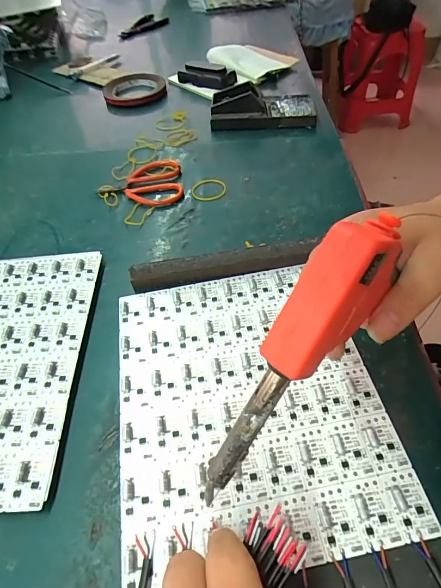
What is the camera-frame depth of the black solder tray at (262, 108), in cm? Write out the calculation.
Edges: (210, 109), (314, 105)
Physical size across the view ≈ 16.0 cm
Size in pixels = √((314 - 210)² + (109 - 105)²) = 104 px
Focal length ≈ 360 px
Depth = focal length × physical size / size in pixels = 360 × 16.0 / 104 = 55.4 cm
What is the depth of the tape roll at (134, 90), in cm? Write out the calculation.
Edges: (103, 94), (166, 86)
Physical size across the view ≈ 11.7 cm
Size in pixels = √((166 - 103)² + (94 - 86)²) = 64 px
Depth = focal length × physical size / size in pixels = 360 × 11.7 / 64 = 65.8 cm
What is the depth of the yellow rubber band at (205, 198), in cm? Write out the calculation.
Edges: (191, 190), (226, 190)
Physical size across the view ≈ 4.6 cm
Size in pixels = 226 - 191 = 35 px
Depth = focal length × physical size / size in pixels = 360 × 4.6 / 35 = 47.3 cm
